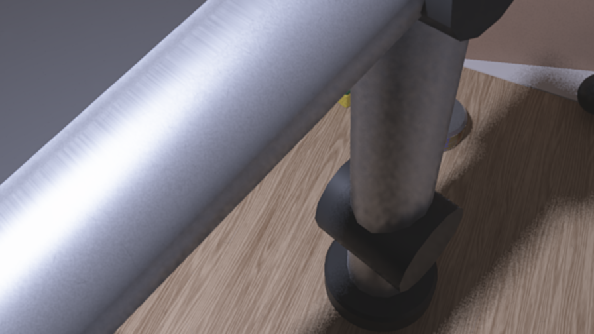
| deeper object, point 592,17 vs point 6,132 | Point 6,132 |
| range offset point 378,312 behind point 137,109 | 364 mm |
| proximity winner point 571,129 vs point 134,122 | Point 134,122 |
| point 214,131 distance from lens | 205 mm |
